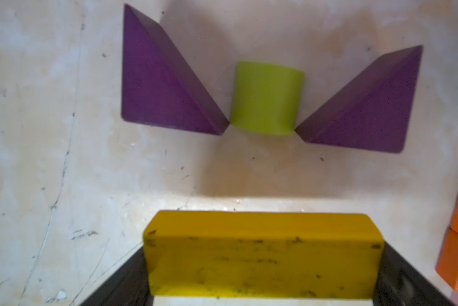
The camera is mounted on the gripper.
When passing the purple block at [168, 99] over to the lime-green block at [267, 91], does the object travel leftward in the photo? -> no
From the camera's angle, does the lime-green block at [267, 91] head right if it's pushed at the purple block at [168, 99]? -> no
